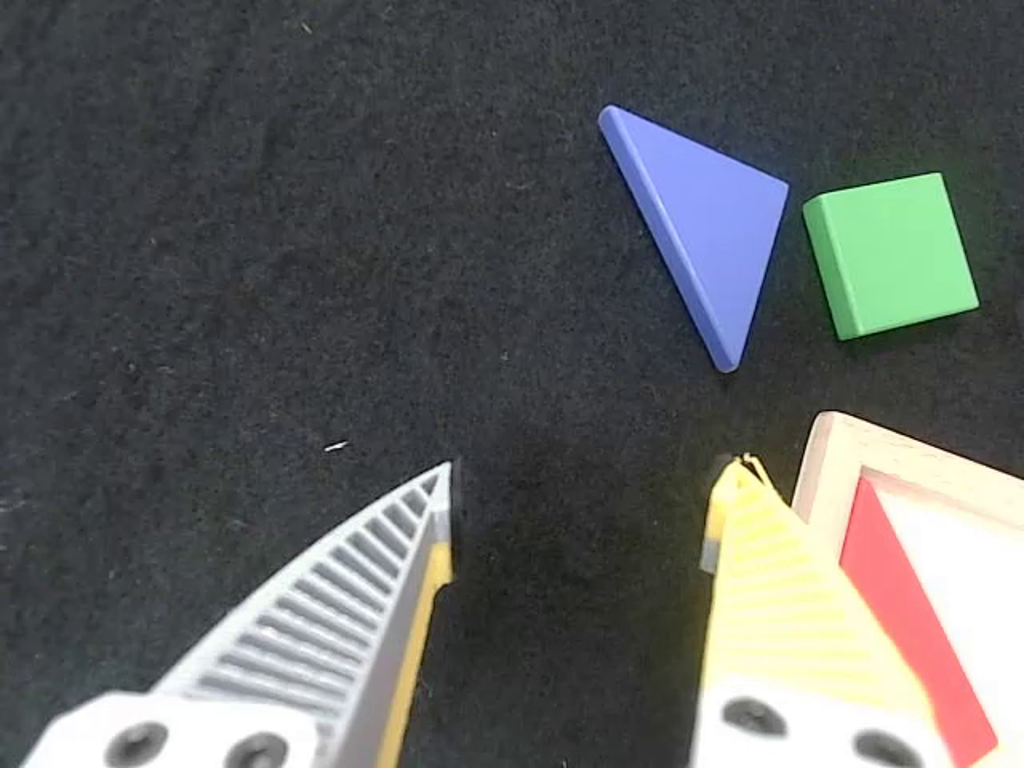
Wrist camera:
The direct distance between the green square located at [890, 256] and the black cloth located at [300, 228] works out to 136 mm.
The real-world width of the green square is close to 34 mm.
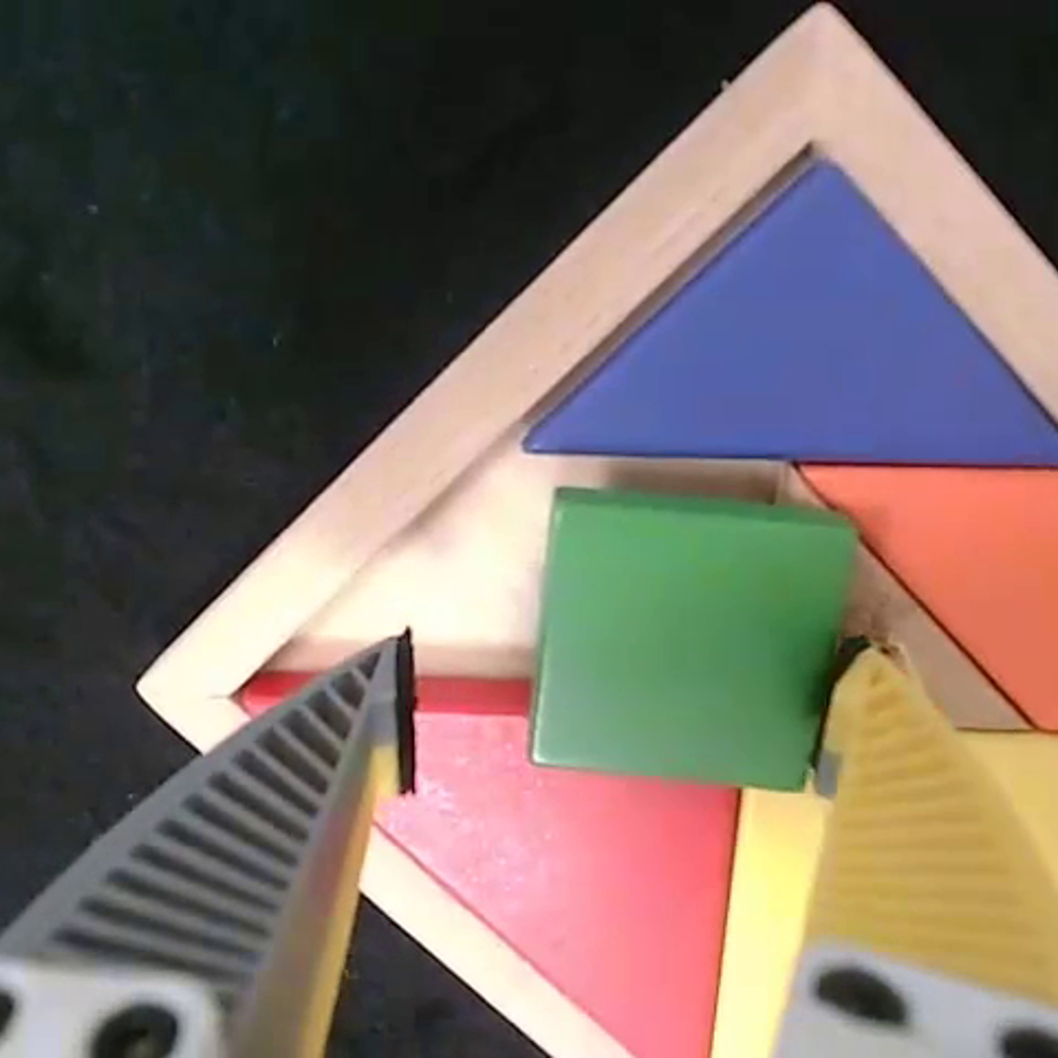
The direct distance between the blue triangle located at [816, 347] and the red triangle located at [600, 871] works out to 77 mm.
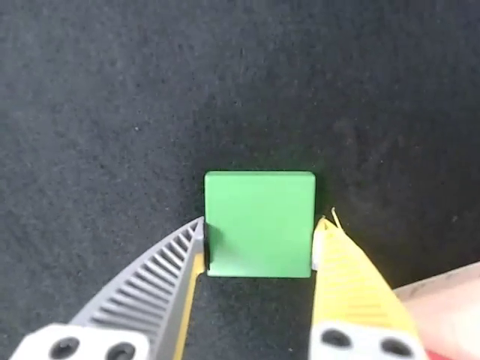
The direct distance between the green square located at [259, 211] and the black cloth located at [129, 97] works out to 52 mm.
